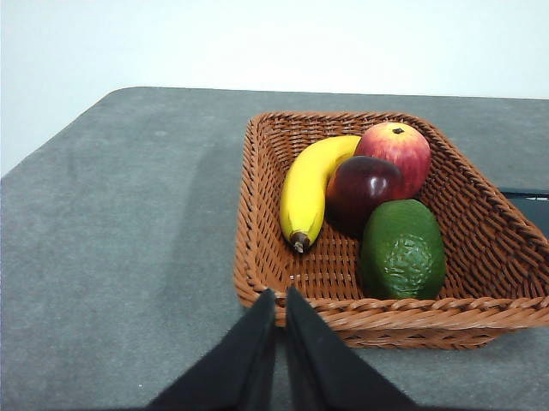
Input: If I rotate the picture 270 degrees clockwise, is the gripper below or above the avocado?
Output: below
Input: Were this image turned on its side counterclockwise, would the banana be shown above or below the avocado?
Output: below
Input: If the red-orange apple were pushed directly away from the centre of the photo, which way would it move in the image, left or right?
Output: right
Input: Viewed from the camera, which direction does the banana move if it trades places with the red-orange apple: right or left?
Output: right
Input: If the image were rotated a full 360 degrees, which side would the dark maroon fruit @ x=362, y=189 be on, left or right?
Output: right
